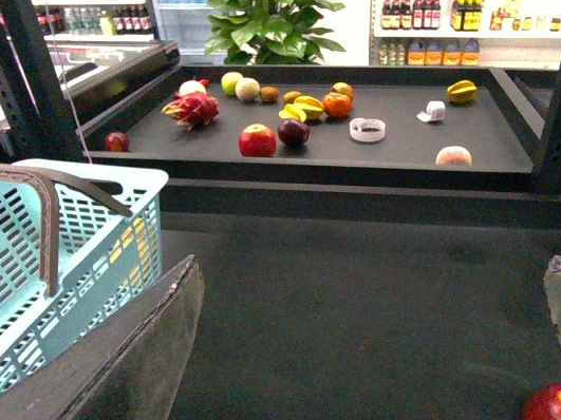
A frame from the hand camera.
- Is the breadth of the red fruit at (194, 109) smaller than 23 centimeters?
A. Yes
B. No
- A.
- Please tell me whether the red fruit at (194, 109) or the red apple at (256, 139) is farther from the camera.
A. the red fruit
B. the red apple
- A.
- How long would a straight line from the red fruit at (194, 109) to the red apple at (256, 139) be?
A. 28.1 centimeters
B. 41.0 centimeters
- A.
